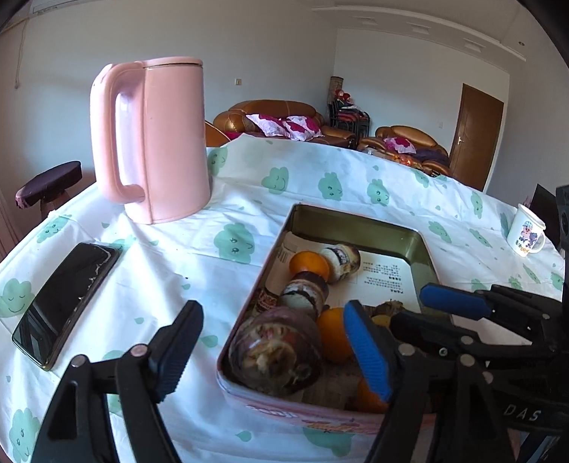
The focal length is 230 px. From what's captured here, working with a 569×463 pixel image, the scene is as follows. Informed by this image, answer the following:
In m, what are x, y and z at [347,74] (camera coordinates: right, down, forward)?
(1.302, -3.186, 3.752)

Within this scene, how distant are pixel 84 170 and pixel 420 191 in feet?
7.832

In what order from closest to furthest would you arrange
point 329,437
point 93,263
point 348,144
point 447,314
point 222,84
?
1. point 329,437
2. point 447,314
3. point 93,263
4. point 222,84
5. point 348,144

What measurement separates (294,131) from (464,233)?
100.89 inches

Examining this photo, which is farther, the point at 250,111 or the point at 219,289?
the point at 250,111

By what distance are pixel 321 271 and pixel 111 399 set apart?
0.632 ft

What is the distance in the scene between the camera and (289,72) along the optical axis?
298.6 cm

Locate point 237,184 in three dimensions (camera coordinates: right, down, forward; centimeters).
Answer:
(-7.5, -7.7, 36.1)

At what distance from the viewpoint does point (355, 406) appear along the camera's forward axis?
0.357 feet

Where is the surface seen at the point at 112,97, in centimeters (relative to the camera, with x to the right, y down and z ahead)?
(-16.3, -13.4, 14.7)

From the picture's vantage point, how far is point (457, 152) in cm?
317.5

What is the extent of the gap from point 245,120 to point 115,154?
8.035 feet

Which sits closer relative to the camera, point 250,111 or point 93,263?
point 93,263

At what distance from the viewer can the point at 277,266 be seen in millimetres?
218

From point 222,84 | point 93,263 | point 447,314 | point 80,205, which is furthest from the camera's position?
point 222,84

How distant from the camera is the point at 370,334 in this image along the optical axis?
8.2 cm

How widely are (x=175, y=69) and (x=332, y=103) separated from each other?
4.316 m

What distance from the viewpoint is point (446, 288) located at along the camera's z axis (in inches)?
5.17

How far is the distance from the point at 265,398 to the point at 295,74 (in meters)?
4.011

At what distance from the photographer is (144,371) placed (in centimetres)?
5.7

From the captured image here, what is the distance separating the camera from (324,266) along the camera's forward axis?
19.3 cm

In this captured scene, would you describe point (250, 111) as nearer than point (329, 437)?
No

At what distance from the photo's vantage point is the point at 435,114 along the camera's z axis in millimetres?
3120
